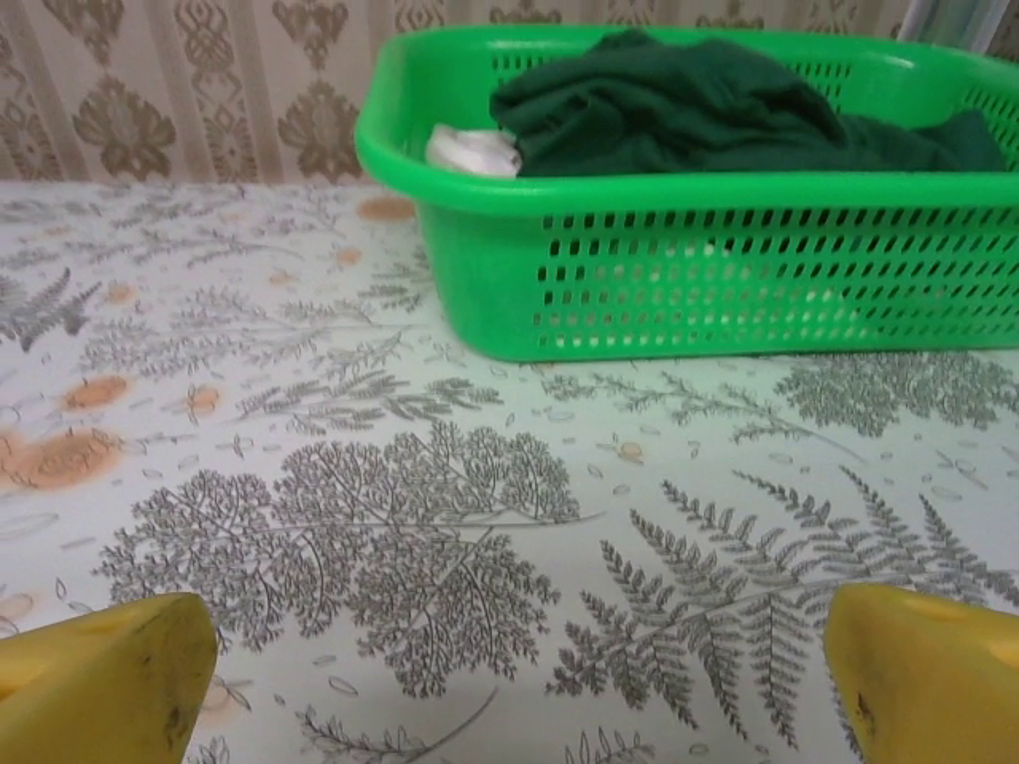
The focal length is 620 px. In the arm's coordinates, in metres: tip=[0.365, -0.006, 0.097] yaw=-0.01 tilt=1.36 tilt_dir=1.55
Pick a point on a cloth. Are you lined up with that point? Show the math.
Cloth: at (642, 104)
Spot straight below the gripper: below the picture
Offset right in the picture ≈ 0.053 m
Offset up in the picture ≈ 0.218 m
Picture right, in the arm's axes = (cos(yaw), sin(yaw)) = (cos(-0.01), sin(-0.01)) = (1.000, -0.010)
Picture up, in the arm's axes = (-sin(yaw), cos(yaw)) = (0.010, 1.000)
Move = offset right × picture right + offset up × picture up = 0.053 × (1.000, -0.010) + 0.218 × (0.010, 1.000) = (0.055, 0.217) m
Target = tip + move = (0.365, -0.006) + (0.055, 0.217) = (0.420, 0.211) m
Distance to move = √(0.055² + 0.217²) = 0.224 m
Lined up (within 0.02 m)? 0.224 ≥ 0.02, so no
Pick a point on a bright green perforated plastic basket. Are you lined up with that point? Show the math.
Bright green perforated plastic basket: at (634, 266)
Spot straight below the gripper: below the picture
Offset right in the picture ≈ 0.046 m
Offset up in the picture ≈ 0.160 m
Picture right, in the arm's axes = (cos(yaw), sin(yaw)) = (cos(-0.01), sin(-0.01)) = (1.000, -0.010)
Picture up, in the arm's axes = (-sin(yaw), cos(yaw)) = (0.010, 1.000)
Move = offset right × picture right + offset up × picture up = 0.046 × (1.000, -0.010) + 0.160 × (0.010, 1.000) = (0.048, 0.160) m
Target = tip + move = (0.365, -0.006) + (0.048, 0.160) = (0.413, 0.154) m
Distance to move = √(0.048² + 0.160²) = 0.167 m
Lined up (within 0.02 m)? 0.167 ≥ 0.02, so no
